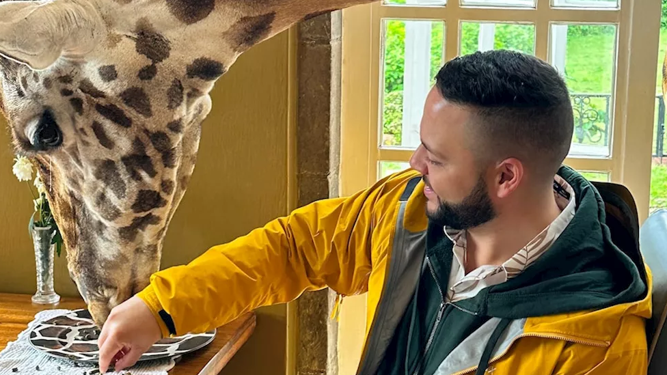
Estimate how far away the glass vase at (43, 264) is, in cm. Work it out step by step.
Opposite edges: (44, 226), (46, 305)
True span: about 18.2 cm
Span in the image = sqrt((46 - 44)^2 + (305 - 226)^2) = 79 px
Focal length: about 840 px
Distance = focal length * true span / span in the image = 840 * 18.2 / 79 = 193.5 cm
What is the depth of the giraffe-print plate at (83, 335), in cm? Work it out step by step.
Opposite edges: (32, 325), (191, 353)
True span: about 32.8 cm
Span in the image = sqrt((191 - 32)^2 + (353 - 325)^2) = 161 px
Distance = focal length * true span / span in the image = 840 * 32.8 / 161 = 171.1 cm
